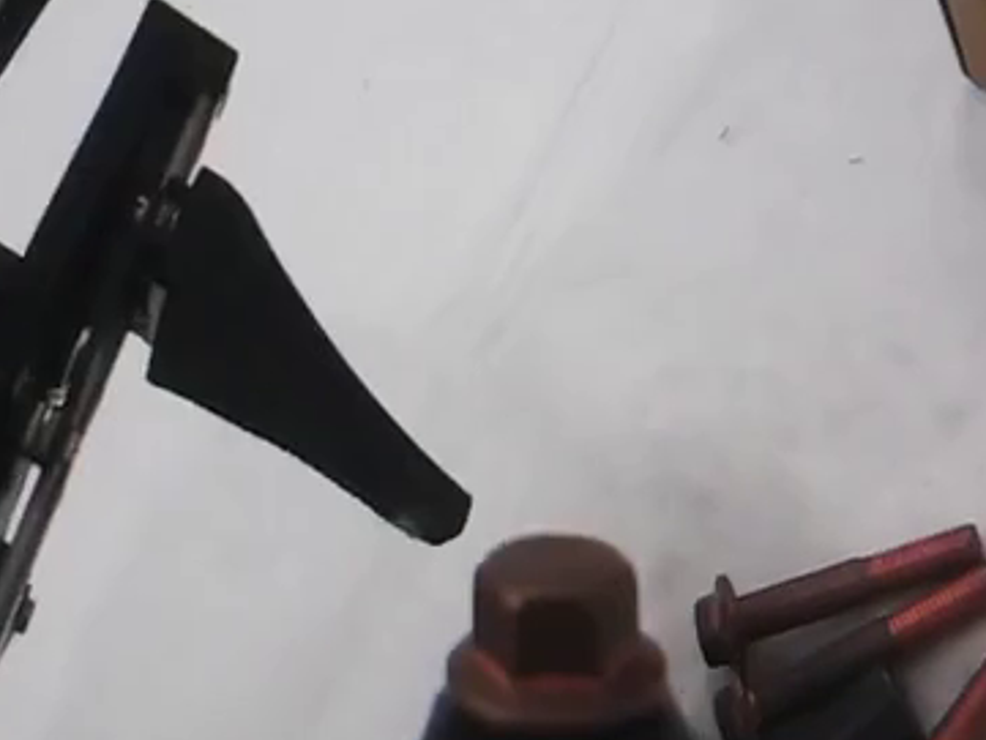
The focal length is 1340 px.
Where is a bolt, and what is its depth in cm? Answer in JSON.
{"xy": [733, 621], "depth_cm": 31.5}
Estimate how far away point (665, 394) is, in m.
0.372
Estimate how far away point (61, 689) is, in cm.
42.3
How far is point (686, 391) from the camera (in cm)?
36.9
